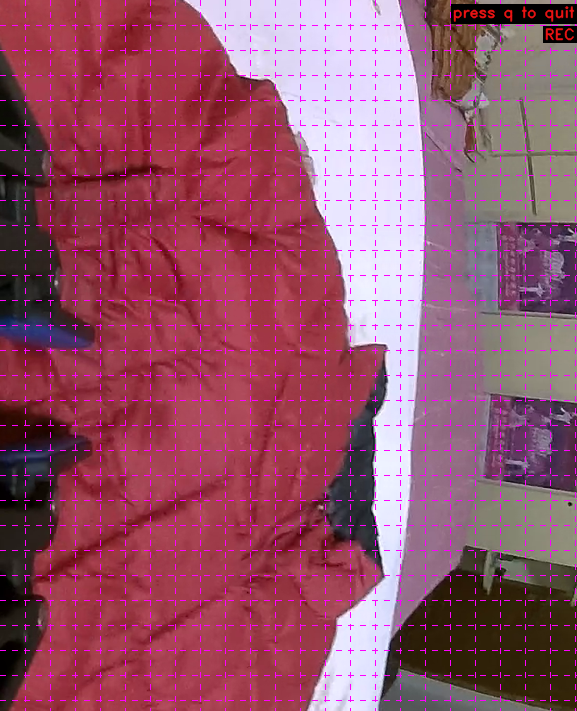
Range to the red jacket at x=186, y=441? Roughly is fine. 204 mm
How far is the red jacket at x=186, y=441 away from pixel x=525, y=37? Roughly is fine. 1789 mm
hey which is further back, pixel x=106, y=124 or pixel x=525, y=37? Pixel x=525, y=37
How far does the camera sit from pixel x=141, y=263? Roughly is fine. 178 mm
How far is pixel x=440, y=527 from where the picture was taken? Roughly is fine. 1480 mm
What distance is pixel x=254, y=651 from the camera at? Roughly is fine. 255 mm
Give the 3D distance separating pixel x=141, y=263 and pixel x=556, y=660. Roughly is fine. 3010 mm
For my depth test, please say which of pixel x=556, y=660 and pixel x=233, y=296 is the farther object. Pixel x=556, y=660
